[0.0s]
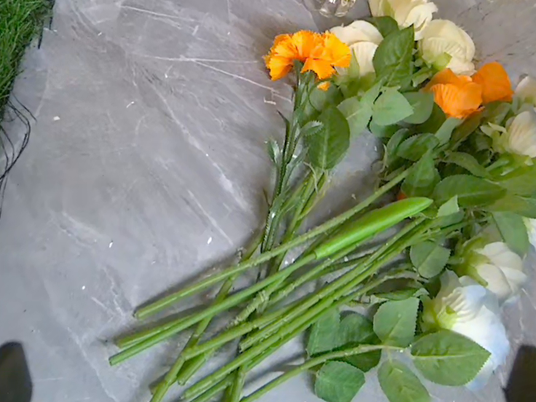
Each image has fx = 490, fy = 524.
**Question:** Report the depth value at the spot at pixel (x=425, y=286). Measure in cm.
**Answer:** roughly 47.6 cm

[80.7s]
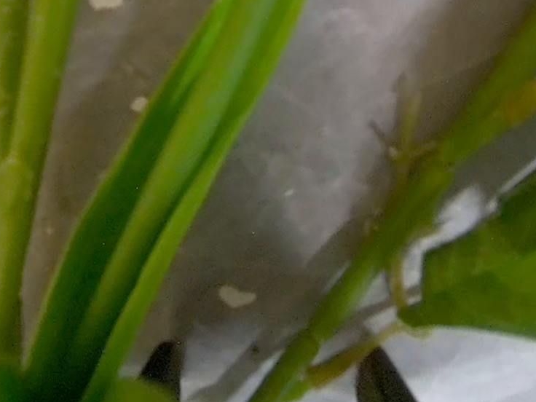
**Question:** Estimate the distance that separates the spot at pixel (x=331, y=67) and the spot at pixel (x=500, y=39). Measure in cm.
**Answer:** roughly 2.6 cm

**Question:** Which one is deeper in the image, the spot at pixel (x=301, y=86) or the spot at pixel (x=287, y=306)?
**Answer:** the spot at pixel (x=287, y=306)

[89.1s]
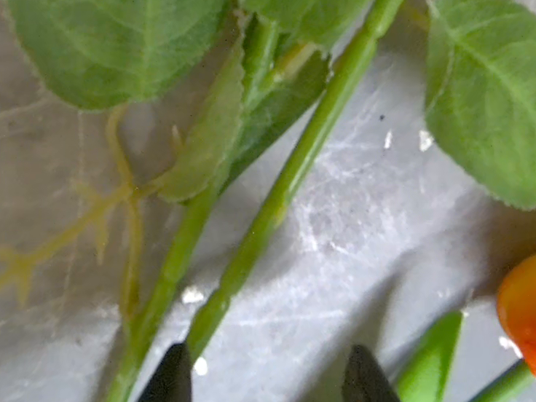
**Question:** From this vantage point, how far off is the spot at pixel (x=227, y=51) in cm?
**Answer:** roughly 9.7 cm

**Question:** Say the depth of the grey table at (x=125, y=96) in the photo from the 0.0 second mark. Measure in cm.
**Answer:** roughly 36.5 cm

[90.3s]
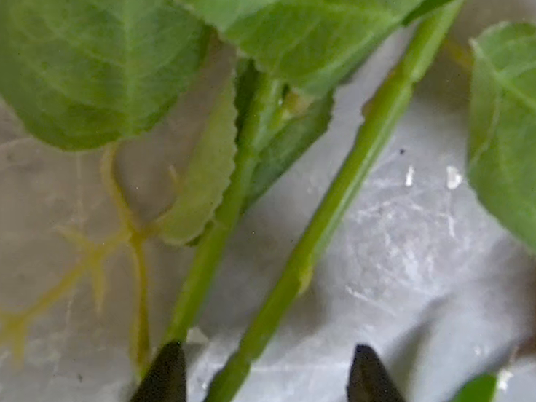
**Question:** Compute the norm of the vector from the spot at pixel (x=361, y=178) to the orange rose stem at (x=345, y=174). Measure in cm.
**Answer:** roughly 0.4 cm

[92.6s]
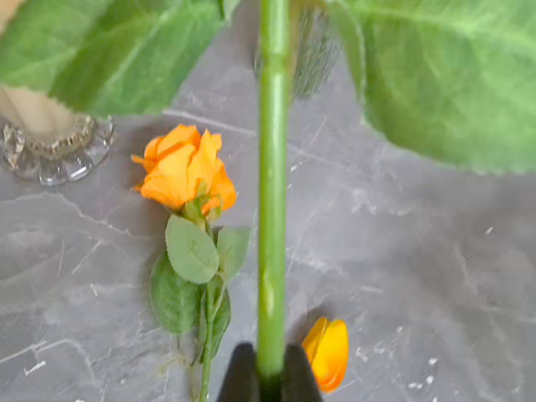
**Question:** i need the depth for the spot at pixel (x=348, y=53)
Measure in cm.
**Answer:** roughly 8.1 cm

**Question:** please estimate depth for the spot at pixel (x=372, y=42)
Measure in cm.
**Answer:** roughly 7.8 cm

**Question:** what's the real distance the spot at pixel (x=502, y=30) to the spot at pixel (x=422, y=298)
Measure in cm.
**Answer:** roughly 37.9 cm

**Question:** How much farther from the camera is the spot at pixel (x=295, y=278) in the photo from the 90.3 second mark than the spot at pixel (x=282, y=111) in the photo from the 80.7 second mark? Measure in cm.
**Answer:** 3.2 cm

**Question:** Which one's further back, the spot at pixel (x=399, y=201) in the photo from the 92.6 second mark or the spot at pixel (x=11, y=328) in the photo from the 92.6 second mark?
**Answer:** the spot at pixel (x=399, y=201) in the photo from the 92.6 second mark

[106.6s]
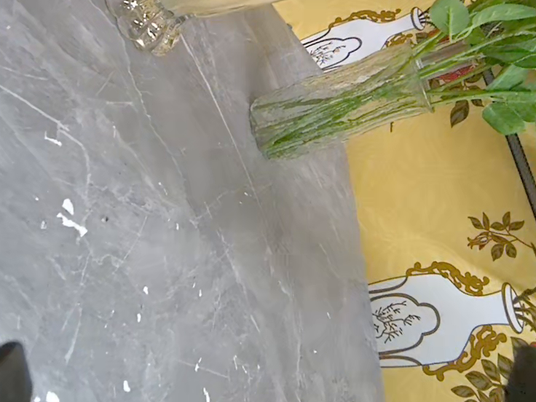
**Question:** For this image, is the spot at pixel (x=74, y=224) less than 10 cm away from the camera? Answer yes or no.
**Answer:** no

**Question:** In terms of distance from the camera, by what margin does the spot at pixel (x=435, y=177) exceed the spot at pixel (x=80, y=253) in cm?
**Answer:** roughly 59.2 cm

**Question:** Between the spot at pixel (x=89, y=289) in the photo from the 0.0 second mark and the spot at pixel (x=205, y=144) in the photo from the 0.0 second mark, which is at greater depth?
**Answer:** the spot at pixel (x=205, y=144) in the photo from the 0.0 second mark

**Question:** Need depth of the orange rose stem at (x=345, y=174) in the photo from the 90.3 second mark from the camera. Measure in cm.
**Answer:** roughly 10.4 cm

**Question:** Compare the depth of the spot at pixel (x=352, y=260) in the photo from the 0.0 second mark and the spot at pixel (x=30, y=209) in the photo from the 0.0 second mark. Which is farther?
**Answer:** the spot at pixel (x=352, y=260) in the photo from the 0.0 second mark

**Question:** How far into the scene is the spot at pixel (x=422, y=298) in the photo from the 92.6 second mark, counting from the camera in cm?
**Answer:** roughly 42.6 cm

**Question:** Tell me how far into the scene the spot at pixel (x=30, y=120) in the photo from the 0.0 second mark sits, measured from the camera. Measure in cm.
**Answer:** roughly 32.6 cm

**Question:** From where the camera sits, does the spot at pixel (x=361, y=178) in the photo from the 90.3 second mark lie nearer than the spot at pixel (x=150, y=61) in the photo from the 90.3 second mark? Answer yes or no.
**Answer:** no

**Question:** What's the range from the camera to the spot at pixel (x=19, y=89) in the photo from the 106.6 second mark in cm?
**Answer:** roughly 28.1 cm

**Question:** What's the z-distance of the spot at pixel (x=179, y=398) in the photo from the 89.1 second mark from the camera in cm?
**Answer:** roughly 9.9 cm

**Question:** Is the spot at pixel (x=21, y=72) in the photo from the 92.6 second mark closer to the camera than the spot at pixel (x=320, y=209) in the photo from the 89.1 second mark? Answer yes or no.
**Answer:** yes

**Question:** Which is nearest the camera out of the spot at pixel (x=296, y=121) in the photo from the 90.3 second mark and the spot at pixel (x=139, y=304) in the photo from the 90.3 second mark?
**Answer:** the spot at pixel (x=296, y=121) in the photo from the 90.3 second mark

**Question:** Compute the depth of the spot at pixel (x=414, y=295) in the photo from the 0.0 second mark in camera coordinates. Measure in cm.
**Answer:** roughly 44.9 cm

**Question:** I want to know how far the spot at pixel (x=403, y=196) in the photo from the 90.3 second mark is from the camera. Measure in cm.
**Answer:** roughly 10.8 cm

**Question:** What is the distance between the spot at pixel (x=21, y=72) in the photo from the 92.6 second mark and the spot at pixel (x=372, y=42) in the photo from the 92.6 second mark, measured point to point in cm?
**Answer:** roughly 5.7 cm

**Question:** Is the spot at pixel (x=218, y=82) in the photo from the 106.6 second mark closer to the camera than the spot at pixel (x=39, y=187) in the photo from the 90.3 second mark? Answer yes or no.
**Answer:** no

